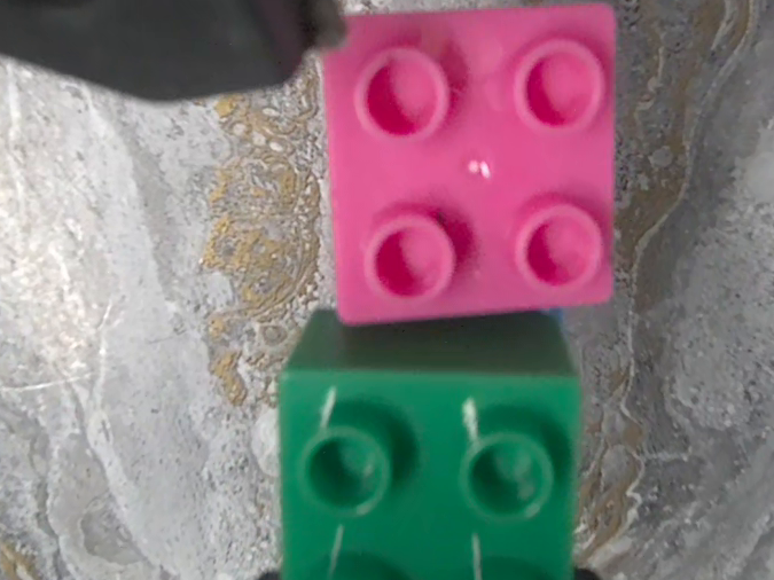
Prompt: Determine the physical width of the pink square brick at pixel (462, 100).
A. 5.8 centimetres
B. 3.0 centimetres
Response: B.

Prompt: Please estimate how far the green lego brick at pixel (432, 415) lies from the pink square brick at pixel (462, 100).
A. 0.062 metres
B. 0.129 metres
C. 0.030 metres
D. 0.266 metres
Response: C.

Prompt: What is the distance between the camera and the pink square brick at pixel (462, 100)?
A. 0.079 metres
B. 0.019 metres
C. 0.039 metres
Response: A.

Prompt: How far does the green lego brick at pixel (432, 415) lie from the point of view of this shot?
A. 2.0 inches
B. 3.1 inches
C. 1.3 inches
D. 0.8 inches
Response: B.

